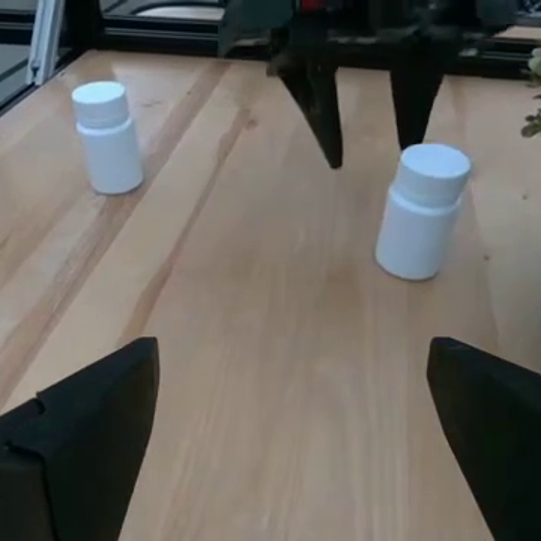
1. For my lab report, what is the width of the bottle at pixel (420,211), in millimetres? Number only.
38
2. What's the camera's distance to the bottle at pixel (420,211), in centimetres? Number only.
25.8
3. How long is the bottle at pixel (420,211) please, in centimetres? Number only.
7.8
